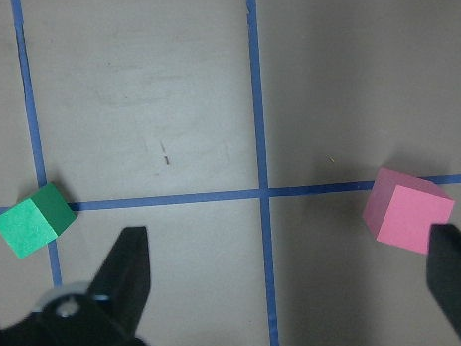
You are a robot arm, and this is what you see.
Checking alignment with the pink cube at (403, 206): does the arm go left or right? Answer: right
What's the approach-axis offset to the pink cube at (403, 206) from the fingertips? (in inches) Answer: 10.6 inches
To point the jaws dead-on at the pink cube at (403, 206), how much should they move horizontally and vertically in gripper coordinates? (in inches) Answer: right: 4.9 inches, then down: 3.9 inches
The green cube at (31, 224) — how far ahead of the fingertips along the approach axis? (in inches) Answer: 10.7 inches
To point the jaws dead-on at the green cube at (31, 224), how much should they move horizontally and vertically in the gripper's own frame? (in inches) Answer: left: 9.3 inches, then down: 4.8 inches
